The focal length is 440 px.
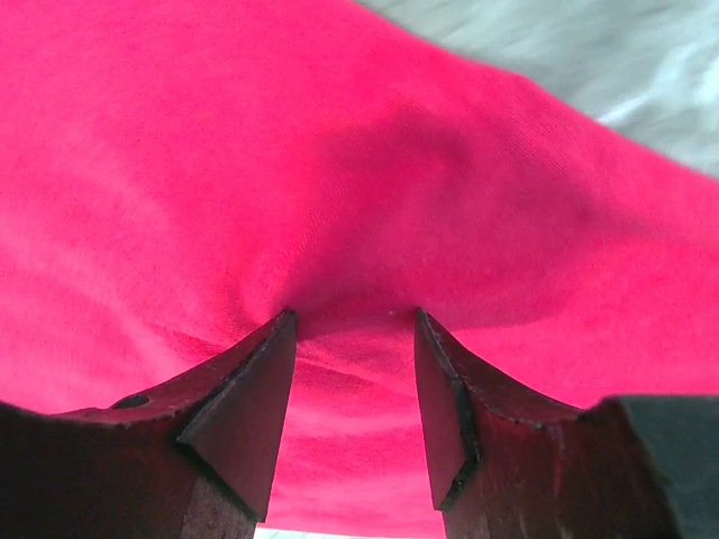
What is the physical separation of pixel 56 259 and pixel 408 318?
0.362 ft

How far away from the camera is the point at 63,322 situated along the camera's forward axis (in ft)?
0.469

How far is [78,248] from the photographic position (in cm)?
13.1

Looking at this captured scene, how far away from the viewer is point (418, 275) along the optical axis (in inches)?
5.53

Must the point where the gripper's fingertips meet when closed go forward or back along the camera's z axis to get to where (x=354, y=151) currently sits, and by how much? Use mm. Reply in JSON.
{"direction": "back", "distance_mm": 23}

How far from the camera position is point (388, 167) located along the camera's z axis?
12.9 centimetres

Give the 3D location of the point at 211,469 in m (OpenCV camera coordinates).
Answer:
(-0.026, 0.034, 0.073)

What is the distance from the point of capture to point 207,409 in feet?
0.240

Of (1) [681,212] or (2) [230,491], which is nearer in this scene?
(2) [230,491]

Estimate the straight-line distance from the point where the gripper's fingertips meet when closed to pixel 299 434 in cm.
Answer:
5.7

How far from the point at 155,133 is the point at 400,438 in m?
0.140

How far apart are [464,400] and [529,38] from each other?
98mm

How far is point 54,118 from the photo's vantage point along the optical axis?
11.7cm

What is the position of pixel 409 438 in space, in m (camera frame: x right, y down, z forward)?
(0.017, 0.069, 0.178)

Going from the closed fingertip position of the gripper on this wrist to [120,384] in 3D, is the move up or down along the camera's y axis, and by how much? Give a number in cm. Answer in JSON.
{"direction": "down", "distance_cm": 2.3}

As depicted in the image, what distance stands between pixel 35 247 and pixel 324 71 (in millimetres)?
100

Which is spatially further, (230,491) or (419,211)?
(419,211)

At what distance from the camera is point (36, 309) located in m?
0.140

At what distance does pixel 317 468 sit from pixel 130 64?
158 millimetres

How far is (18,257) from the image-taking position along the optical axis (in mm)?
131

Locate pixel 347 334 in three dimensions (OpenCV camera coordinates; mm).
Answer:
(-7, 22, 149)

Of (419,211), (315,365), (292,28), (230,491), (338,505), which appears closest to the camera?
(230,491)

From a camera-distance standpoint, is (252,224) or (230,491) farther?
(252,224)

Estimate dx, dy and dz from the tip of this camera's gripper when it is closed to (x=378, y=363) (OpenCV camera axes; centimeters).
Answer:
(0.9, 1.5, 0.7)

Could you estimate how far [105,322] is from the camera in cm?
14.4

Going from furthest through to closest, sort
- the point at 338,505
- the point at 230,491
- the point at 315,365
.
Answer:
the point at 338,505 > the point at 315,365 > the point at 230,491

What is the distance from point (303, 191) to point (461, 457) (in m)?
0.087
